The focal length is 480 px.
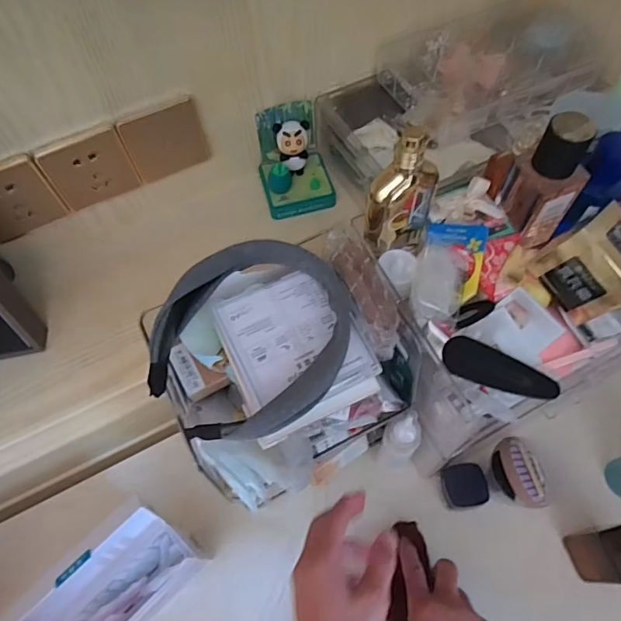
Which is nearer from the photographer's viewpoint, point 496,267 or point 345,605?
point 345,605

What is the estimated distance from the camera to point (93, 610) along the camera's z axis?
0.415 meters

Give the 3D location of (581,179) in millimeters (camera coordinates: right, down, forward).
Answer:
(215, -104, 379)

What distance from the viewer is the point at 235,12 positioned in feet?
1.514

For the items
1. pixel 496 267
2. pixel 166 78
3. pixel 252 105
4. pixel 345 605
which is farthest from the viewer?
pixel 252 105

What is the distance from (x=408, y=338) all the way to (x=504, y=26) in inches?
17.56

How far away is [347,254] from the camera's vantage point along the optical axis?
14.83 inches

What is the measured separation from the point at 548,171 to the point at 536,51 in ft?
0.915

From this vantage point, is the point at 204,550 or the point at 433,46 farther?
the point at 433,46

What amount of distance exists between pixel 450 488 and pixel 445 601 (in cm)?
11.3

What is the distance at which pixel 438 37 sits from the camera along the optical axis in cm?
57.9

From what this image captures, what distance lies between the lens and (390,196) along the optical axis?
36.8 centimetres

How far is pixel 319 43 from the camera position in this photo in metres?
0.539

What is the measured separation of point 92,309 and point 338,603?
0.397 metres

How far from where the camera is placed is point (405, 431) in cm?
44.2

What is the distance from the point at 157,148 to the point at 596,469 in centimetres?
61.3

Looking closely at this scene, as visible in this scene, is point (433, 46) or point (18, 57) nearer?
point (18, 57)

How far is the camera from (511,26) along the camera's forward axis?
1.906 feet

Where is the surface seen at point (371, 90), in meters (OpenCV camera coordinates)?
(0.075, -0.269, 0.583)

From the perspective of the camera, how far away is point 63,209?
0.528 meters

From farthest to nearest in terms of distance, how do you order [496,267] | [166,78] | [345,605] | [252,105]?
1. [252,105]
2. [166,78]
3. [496,267]
4. [345,605]

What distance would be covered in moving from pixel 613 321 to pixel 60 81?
1.745 ft

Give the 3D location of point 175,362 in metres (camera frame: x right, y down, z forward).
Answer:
(-0.110, 0.043, 0.388)
